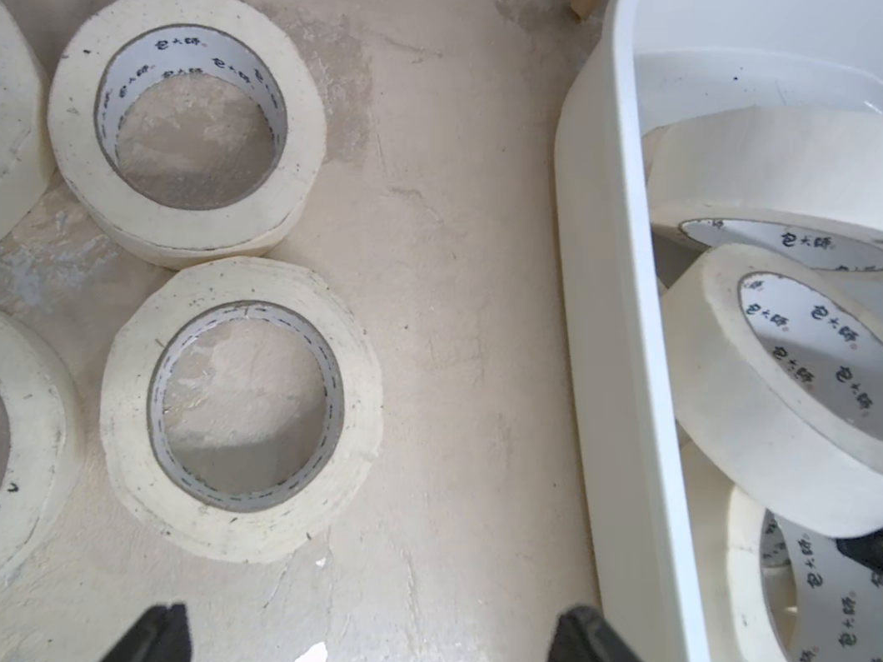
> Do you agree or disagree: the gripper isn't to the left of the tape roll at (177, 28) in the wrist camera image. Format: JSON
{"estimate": "agree"}
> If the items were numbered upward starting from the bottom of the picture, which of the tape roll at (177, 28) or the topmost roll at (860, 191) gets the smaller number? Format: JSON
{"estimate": "the topmost roll"}
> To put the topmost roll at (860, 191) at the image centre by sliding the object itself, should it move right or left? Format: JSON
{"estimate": "left"}
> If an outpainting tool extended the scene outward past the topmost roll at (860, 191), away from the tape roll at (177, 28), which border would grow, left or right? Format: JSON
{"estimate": "right"}
